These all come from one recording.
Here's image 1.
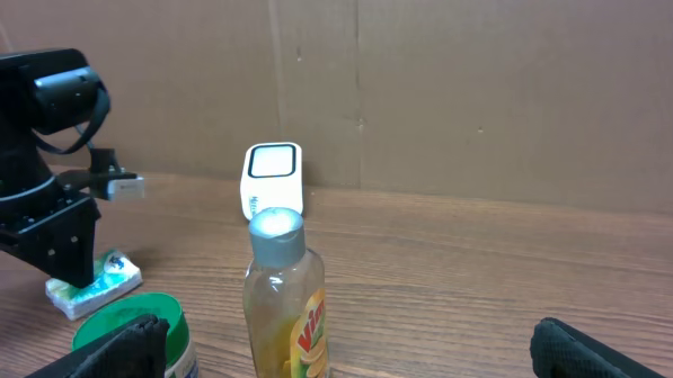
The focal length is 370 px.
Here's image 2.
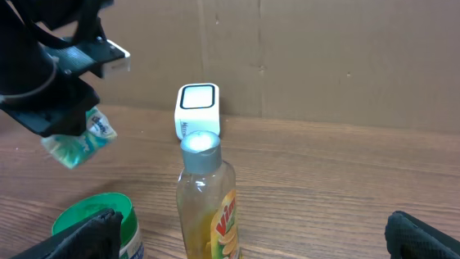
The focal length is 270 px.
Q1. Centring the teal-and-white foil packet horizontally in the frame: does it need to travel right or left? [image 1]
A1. Right.

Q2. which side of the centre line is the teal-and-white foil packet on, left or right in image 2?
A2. Left.

